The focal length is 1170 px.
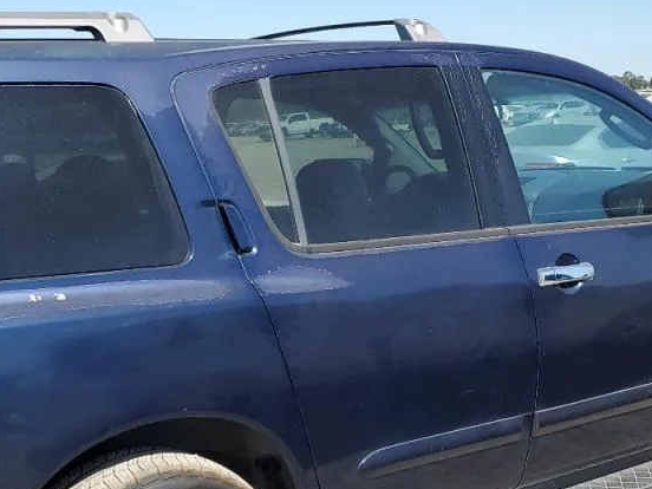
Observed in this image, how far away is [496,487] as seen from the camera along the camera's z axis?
145 inches

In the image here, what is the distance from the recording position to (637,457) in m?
4.19

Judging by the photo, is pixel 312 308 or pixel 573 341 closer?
pixel 312 308

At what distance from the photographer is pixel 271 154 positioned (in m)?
3.35

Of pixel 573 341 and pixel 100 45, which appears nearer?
pixel 100 45

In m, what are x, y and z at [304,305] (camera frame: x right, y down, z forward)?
(-0.06, 0.16, 3.16)

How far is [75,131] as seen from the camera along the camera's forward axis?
2980 millimetres

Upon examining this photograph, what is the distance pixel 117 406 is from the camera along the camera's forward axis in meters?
2.78

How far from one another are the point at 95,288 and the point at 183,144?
0.51 meters

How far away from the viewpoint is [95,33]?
3.41 m

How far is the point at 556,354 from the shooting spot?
372cm

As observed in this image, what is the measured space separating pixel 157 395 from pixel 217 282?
35 cm

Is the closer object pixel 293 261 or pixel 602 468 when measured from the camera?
pixel 293 261

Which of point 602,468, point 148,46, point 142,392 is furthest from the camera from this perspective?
point 602,468

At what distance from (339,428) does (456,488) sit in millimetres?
555

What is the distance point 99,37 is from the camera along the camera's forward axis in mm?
3405

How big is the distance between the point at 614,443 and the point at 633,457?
0.69 feet

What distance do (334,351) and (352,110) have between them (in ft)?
2.69

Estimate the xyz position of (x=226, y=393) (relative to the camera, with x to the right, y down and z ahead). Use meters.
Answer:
(-0.26, 0.38, 2.97)

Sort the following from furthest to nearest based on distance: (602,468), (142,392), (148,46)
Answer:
1. (602,468)
2. (148,46)
3. (142,392)

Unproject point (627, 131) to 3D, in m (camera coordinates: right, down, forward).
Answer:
(1.08, -0.40, 4.33)

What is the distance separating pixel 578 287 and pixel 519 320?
0.29 meters

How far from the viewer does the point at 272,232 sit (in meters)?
3.22
